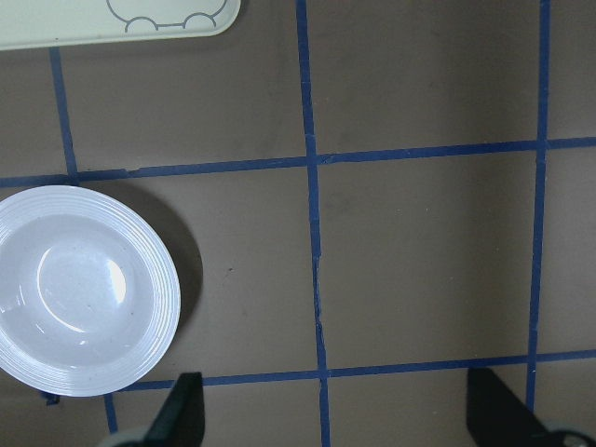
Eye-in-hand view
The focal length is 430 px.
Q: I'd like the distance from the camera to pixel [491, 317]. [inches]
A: roughly 18.9 in
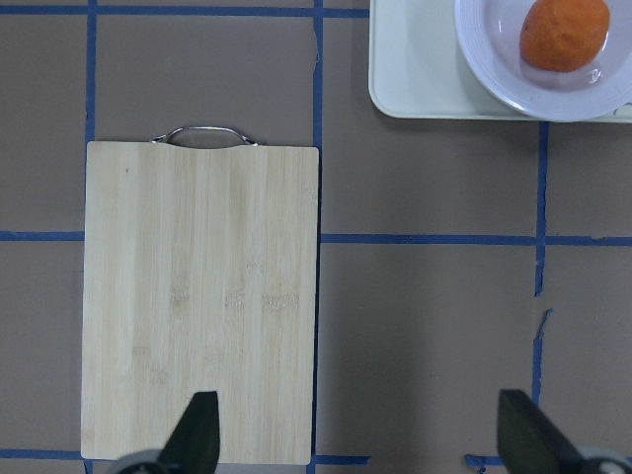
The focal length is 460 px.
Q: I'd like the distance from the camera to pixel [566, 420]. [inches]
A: roughly 19.3 in
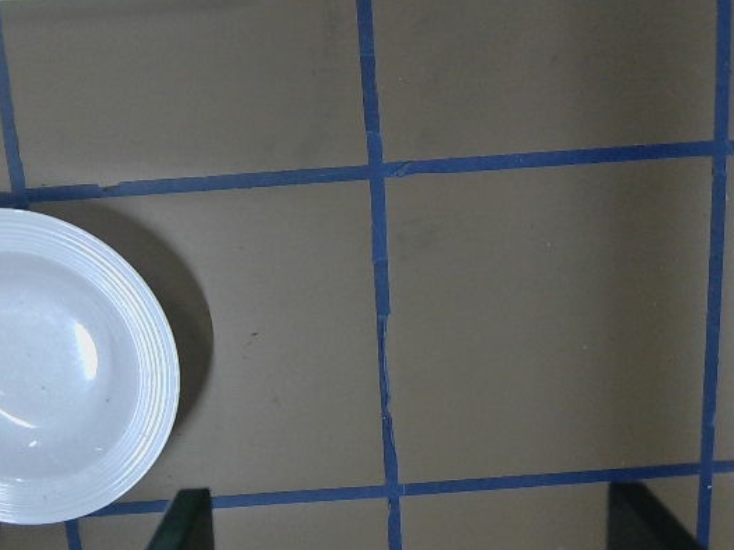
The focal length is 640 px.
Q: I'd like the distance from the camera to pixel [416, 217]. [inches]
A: roughly 17.7 in
